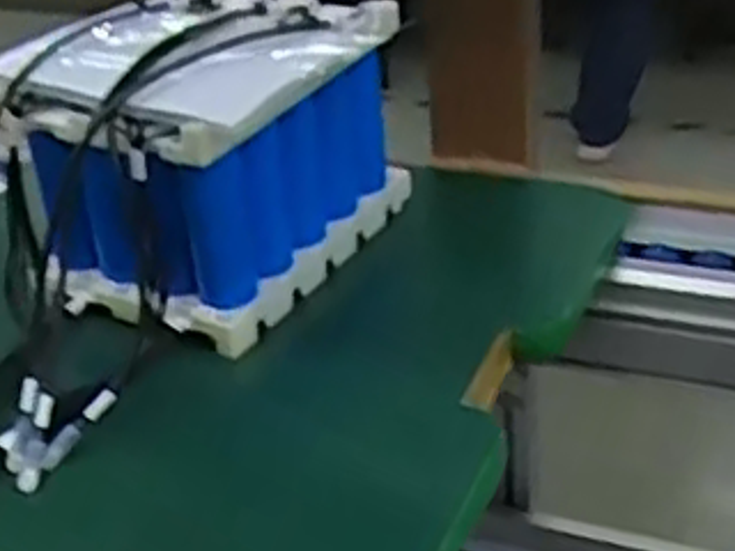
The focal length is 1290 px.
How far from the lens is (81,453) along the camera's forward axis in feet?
2.418

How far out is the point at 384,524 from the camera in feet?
2.324

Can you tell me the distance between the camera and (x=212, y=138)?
739 mm

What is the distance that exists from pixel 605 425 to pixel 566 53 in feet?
5.740

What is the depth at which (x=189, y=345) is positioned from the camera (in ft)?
2.725

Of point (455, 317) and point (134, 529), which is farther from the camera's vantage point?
point (455, 317)

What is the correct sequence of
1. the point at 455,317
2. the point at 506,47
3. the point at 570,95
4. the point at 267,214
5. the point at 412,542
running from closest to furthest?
the point at 412,542, the point at 267,214, the point at 455,317, the point at 506,47, the point at 570,95

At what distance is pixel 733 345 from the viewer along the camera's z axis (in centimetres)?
92.9

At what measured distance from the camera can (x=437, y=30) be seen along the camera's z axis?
112.0 cm

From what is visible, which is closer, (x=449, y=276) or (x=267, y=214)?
(x=267, y=214)

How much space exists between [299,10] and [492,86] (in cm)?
29.2

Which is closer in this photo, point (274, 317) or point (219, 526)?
point (219, 526)

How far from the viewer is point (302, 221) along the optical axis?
87.4cm

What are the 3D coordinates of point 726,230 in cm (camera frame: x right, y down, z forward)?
(26.6, -3.3, 96.3)

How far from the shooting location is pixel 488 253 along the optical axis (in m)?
0.976

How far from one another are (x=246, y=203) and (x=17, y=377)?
0.179 m

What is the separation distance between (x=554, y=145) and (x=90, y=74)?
7.169ft

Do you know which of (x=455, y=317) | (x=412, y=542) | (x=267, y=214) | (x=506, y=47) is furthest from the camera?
(x=506, y=47)

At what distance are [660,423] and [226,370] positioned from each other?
552mm

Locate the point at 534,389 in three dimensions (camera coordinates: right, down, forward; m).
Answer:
(0.146, 0.100, 1.137)

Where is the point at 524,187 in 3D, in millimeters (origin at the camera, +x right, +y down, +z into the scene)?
(123, -69, 1012)

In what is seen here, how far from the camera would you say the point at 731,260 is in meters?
0.953

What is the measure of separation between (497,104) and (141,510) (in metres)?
0.590
